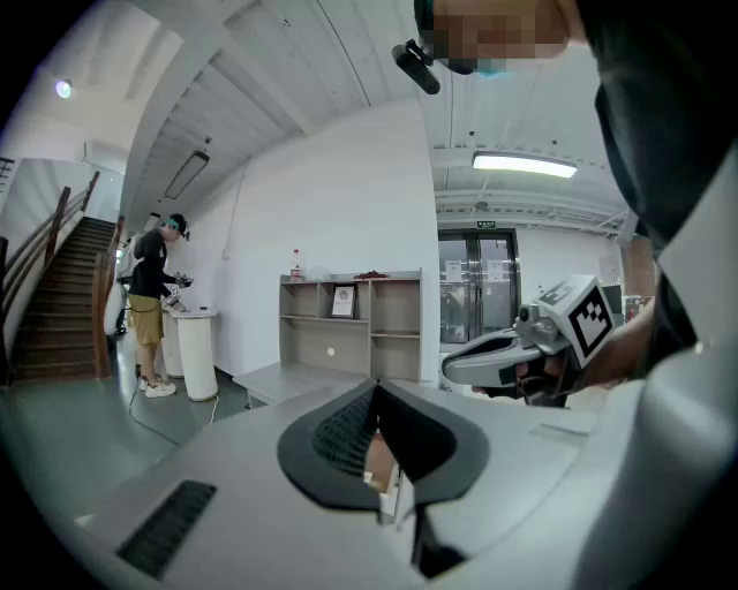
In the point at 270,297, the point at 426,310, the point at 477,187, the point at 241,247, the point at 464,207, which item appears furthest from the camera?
the point at 464,207

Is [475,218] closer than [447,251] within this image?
Yes

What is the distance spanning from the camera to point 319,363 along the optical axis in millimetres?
1101

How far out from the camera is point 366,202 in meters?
1.051

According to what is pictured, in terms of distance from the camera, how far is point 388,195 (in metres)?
1.009

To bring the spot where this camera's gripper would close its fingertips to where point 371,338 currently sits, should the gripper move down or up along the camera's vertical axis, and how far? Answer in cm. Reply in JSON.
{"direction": "down", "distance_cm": 17.4}

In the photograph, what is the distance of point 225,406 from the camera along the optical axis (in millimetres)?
1011

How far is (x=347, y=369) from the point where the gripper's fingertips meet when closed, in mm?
1034

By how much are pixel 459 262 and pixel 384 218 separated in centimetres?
292.0

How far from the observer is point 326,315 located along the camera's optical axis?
1029 millimetres

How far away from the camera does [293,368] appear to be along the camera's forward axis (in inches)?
40.49

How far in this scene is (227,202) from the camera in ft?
5.215

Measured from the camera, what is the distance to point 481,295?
3.202 m

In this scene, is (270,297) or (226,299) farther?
(226,299)

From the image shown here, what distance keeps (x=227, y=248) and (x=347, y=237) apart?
1.431 meters

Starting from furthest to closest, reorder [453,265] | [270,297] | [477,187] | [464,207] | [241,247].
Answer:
[453,265], [464,207], [477,187], [241,247], [270,297]

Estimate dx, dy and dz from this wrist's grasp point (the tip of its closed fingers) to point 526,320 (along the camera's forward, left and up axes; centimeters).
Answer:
(6.7, -18.8, 2.0)

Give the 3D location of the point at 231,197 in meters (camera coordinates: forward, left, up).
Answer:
(1.574, 1.658, 1.151)

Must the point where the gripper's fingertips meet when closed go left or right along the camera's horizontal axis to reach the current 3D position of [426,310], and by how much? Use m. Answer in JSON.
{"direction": "right", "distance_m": 0.287}

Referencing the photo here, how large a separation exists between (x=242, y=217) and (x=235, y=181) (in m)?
0.700

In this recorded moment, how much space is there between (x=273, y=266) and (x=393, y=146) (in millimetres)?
1272

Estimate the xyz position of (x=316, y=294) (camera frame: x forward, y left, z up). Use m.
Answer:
(1.117, 0.362, 0.001)

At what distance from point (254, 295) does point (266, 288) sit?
0.581ft

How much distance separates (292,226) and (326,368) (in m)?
1.070

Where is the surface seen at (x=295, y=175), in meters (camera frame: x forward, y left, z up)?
(1.264, 0.652, 1.029)

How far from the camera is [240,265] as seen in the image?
1410 millimetres
